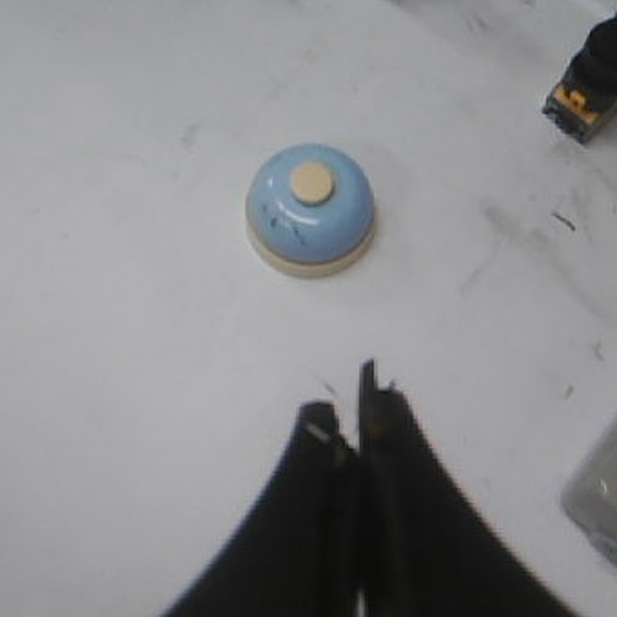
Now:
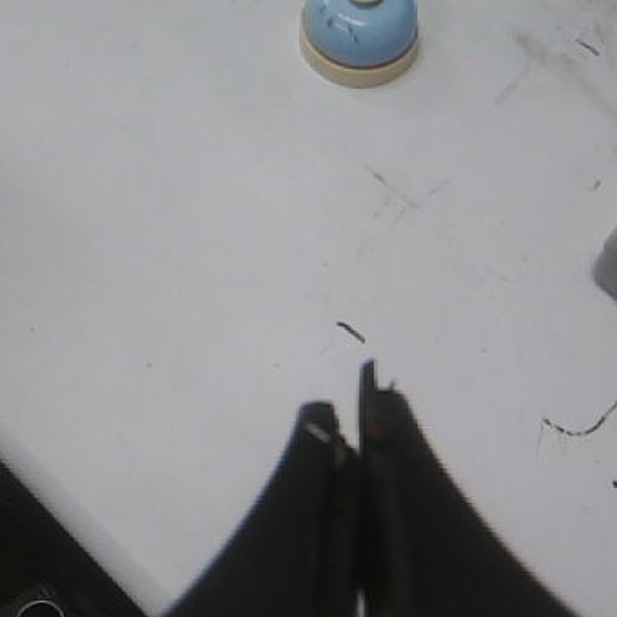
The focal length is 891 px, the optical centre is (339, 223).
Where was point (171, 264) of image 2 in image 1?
[99, 506]
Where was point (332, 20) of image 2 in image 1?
[277, 219]
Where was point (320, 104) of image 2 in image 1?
[267, 300]
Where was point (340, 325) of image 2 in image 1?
hidden
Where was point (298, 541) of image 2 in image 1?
on the gripper
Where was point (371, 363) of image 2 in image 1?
out of view
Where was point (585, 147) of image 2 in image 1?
[557, 345]
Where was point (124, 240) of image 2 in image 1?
[48, 479]
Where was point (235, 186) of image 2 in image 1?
[171, 405]
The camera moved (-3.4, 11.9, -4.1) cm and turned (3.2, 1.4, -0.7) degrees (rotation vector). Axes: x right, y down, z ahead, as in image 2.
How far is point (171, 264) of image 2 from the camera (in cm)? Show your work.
Same point in image 1: (99, 506)
Lens distortion: small
With the camera's turn undone = (99, 506) rotated by (-3.2, -1.4, 0.7) degrees = (67, 561)
Disparity in y = 561 - 264 = 297 px
Pixels from centre = 561 - 223 = 338 px
Depth = (focal length * move down - pixels from centre * move ahead) / disparity = (891 * 11.9 - 338 * (-4.1)) / 297 = (10602.9 - (-1385.8)) / 297 = 11988.7 / 297 = 40.4 cm
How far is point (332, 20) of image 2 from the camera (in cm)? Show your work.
Same point in image 1: (277, 219)
Lens distortion: small
With the camera's turn undone = (277, 219) rotated by (-3.2, -1.4, 0.7) degrees = (255, 268)
Disparity in y = 268 - 20 = 248 px
Pixels from centre = 268 - 223 = 45 px
Depth = (focal length * move down - pixels from centre * move ahead) / disparity = (891 * 11.9 - 45 * (-4.1)) / 248 = (10602.9 - (-184.5)) / 248 = 10787.4 / 248 = 43.5 cm
